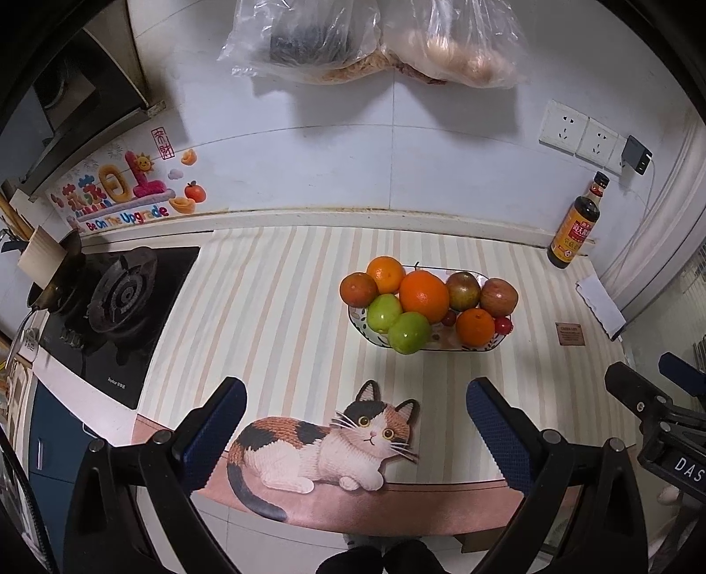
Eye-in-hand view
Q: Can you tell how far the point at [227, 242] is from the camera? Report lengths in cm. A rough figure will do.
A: Roughly 56 cm from the viewpoint.
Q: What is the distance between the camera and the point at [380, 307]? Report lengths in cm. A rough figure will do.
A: Its depth is about 39 cm.
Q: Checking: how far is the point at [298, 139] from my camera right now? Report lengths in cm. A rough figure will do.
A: It's roughly 40 cm from the lens.
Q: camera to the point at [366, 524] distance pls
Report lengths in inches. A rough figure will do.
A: 11 in or so.
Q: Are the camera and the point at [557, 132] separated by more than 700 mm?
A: nope
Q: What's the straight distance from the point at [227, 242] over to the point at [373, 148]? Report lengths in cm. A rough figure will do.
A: Straight line: 38 cm.
